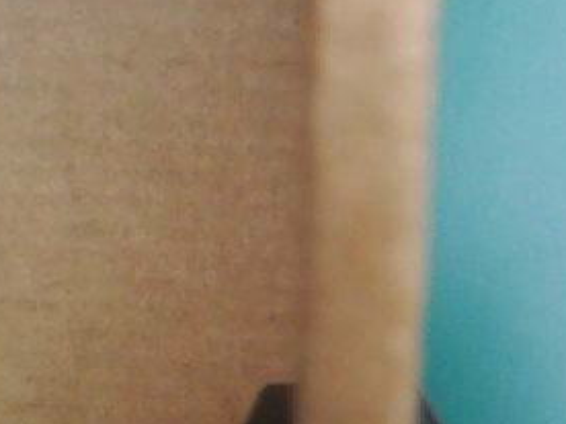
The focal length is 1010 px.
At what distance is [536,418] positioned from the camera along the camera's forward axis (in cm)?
34.8

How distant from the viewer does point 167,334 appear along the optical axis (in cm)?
15.3

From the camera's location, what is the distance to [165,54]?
0.14 meters

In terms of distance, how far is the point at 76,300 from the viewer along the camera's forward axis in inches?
6.05

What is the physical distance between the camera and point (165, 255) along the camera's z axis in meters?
0.15

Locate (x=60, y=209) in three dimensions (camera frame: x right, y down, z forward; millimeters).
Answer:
(-33, 0, 151)

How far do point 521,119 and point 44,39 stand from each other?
0.26 m

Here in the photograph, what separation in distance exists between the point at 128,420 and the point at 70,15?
6.1cm

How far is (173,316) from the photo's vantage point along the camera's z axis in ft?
0.50

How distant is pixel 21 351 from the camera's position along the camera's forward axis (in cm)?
15.7

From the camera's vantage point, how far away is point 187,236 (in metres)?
0.15

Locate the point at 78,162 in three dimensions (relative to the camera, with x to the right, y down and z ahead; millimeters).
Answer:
(-30, -7, 149)

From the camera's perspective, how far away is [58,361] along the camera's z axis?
156 mm

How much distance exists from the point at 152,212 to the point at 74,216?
1.2 centimetres

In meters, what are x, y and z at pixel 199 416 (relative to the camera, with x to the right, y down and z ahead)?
(-0.012, 0.031, 0.154)
